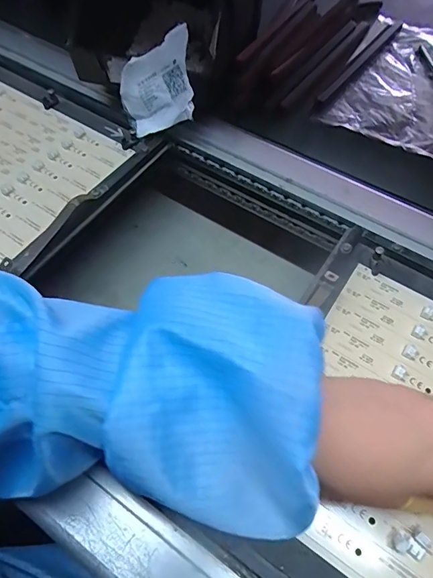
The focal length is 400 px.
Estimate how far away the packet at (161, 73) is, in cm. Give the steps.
Edge pixels: (174, 27), (182, 121)
Real size ≈ 9.5 cm
Size in pixels = √((182 - 174)² + (121 - 27)²) = 94 px
Distance from the camera = focal length · real size / size in pixels = 400 · 9.5 / 94 = 40.4 cm
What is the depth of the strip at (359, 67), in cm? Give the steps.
Edge pixels: (318, 103), (400, 22)
Real size ≈ 14.4 cm
Size in pixels = √((400 - 318)² + (103 - 22)²) = 115 px
Distance from the camera = focal length · real size / size in pixels = 400 · 14.4 / 115 = 50.1 cm
